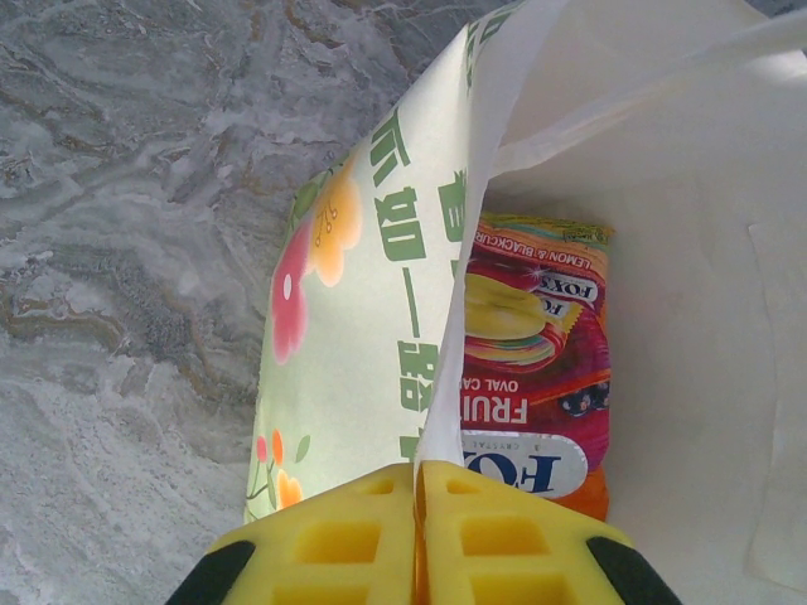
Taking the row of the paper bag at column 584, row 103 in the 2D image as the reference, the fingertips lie below it.
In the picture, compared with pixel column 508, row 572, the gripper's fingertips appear higher.
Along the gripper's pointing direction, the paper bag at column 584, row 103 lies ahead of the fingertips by 11.9 centimeters.
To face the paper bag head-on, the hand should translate 5.9 centimeters right and 6.0 centimeters up.
